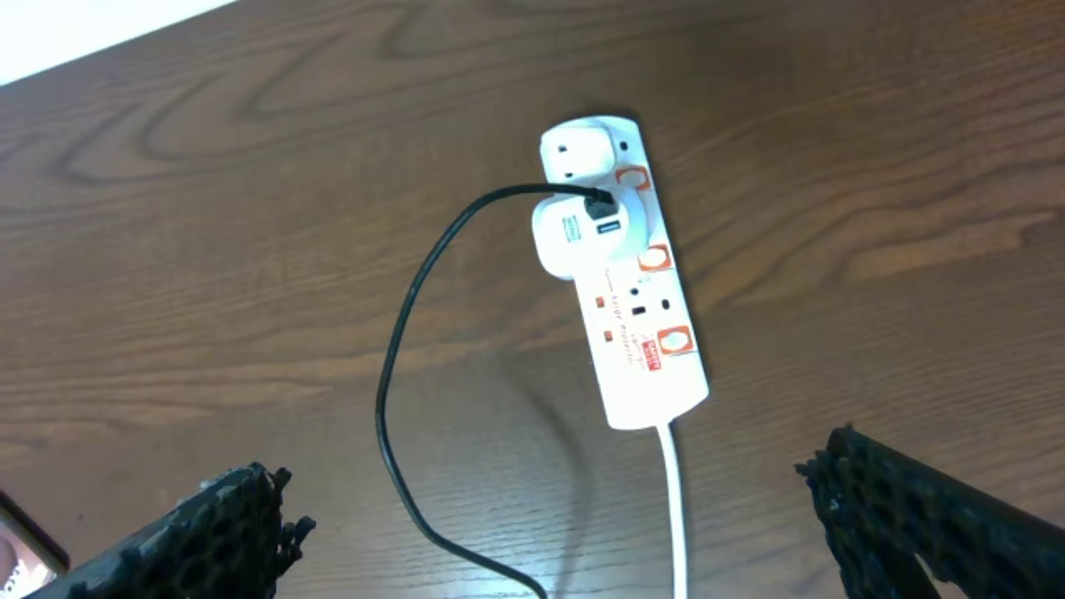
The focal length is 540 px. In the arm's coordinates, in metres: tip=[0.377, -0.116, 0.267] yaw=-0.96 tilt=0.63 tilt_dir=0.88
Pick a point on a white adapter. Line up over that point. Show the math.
White adapter: pixel (608, 250)
Where the gripper would land: (606, 420)
Error right in the image: about 0.006 m
Error up in the image: about 0.101 m
Image right, in the arm's axes = (cos(yaw), sin(yaw)) = (cos(-0.96), sin(-0.96)) = (0.574, -0.819)
Image up, in the arm's axes = (-sin(yaw), cos(yaw)) = (0.819, 0.574)
Move = error right * image right + error up * image up = 0.006 * (0.574, -0.819) + 0.101 * (0.819, 0.574) = (0.086, 0.053) m
Goal = tip + move = (0.377, -0.116) + (0.086, 0.053) = (0.463, -0.063) m
Length of the move = sqrt(0.086^2 + 0.053^2) = 0.101 m
Lined up before the move (within 0.02 m)? 0.101 >= 0.02, so no
